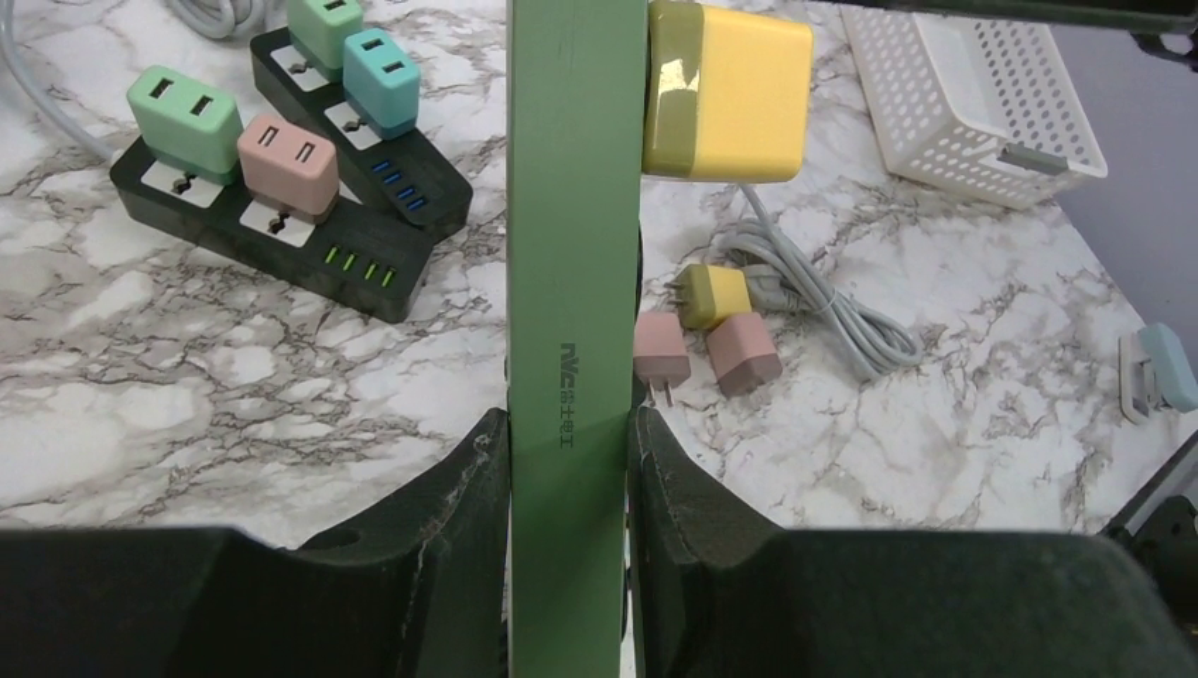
**Question:** If the photo were rotated 90 degrees clockwise, which would be further left: the yellow plug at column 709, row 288 or the green power strip?
**Answer:** the yellow plug

**Question:** If the rule is 'grab the green power strip unless it is closer to the camera than the yellow plug', should the green power strip be grabbed?
**Answer:** no

**Question:** Pushing a blind up over this picture from the bottom, which disappears first: the green power strip or the yellow plug?
**Answer:** the yellow plug

